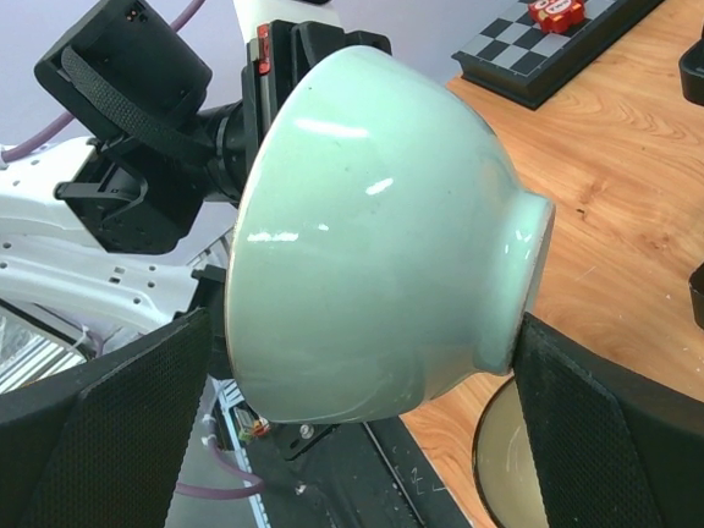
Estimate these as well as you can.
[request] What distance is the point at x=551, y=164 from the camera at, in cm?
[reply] 55.8
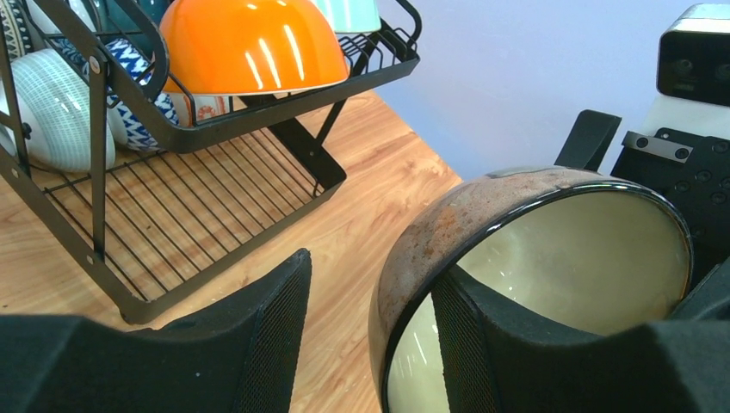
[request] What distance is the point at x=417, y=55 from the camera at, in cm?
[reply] 35.8
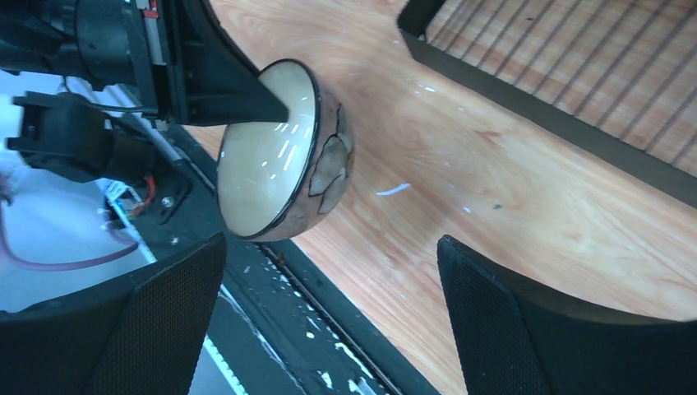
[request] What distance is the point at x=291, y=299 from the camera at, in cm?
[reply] 37.3
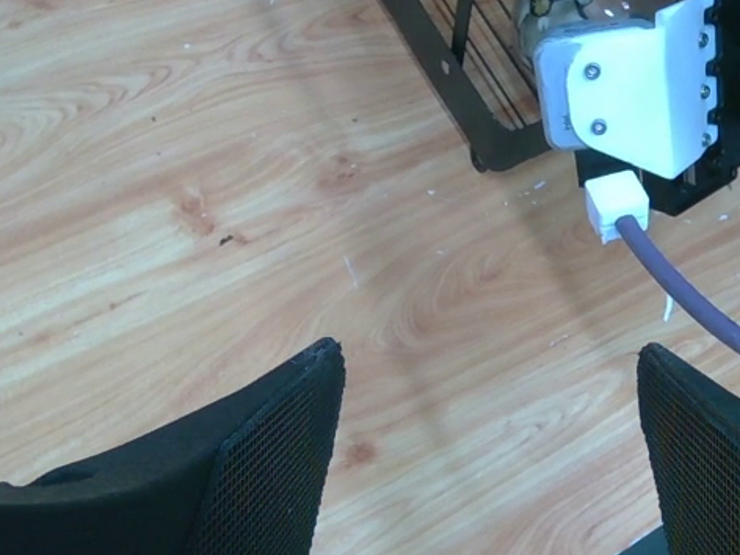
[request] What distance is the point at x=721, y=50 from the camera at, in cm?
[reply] 23.6
